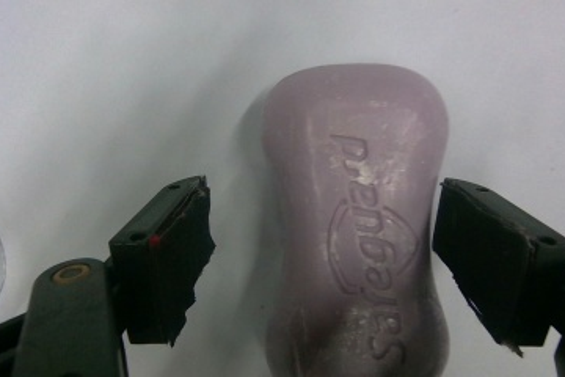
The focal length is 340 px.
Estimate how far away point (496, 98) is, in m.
0.112
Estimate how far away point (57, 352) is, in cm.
4.7
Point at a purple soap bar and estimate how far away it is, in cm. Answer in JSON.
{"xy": [355, 137], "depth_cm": 8.1}
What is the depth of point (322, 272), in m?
0.083
